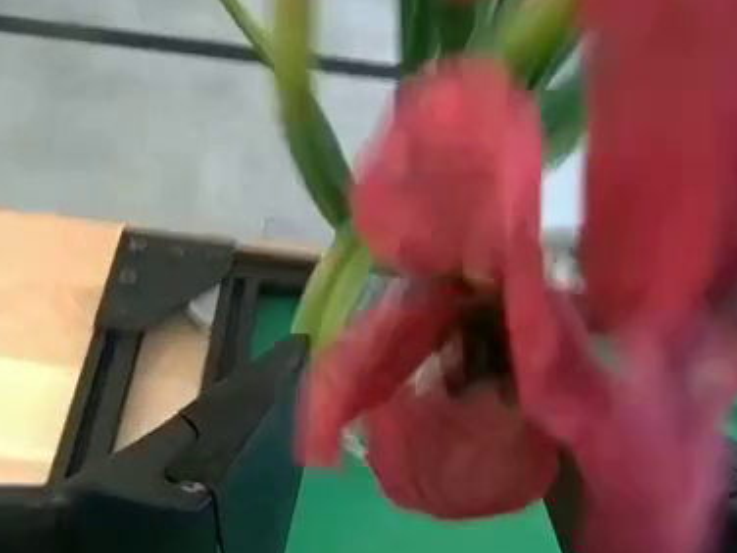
- Where along the depth axis is point (355, 501), counting from the camera in m?
- About 0.26 m
- camera to point (530, 481) distance pls
[m]
- About 0.09 m
- Which one is deeper in the image, point (236, 128) or point (608, 540)?
- Point (236, 128)
- Quick one: depth of point (187, 197) in m?
- About 1.32 m
